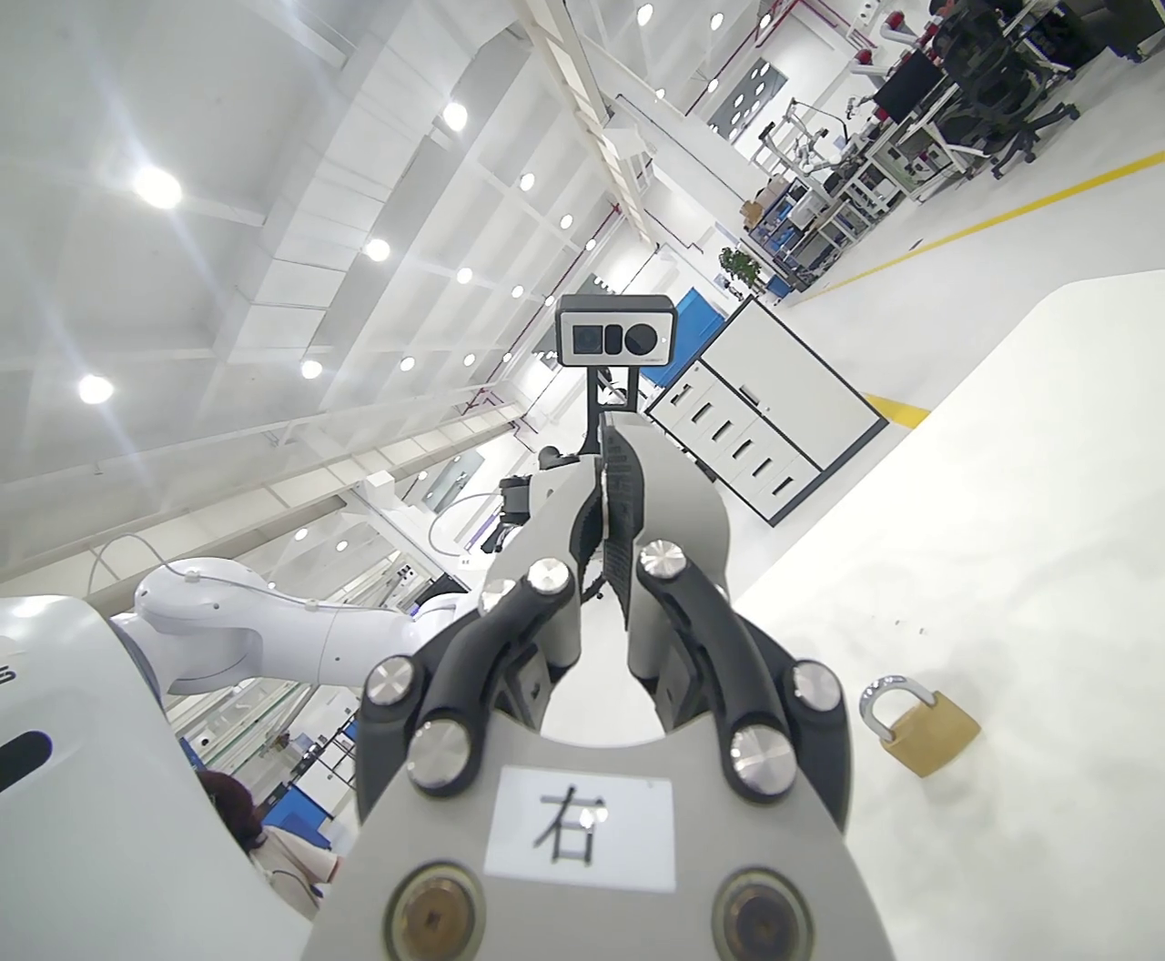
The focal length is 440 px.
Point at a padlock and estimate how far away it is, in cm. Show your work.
Location: (936, 729)
Endpoints: (870, 685), (956, 756)
Size in the image = √((956 - 870)² + (756 - 685)²) = 112 px
True size ≈ 5.9 cm
Distance from the camera = focal length · true size / size in the image = 440 · 5.9 / 112 = 23.2 cm
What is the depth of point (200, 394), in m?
3.318
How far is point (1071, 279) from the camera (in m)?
1.644
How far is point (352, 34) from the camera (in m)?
2.338
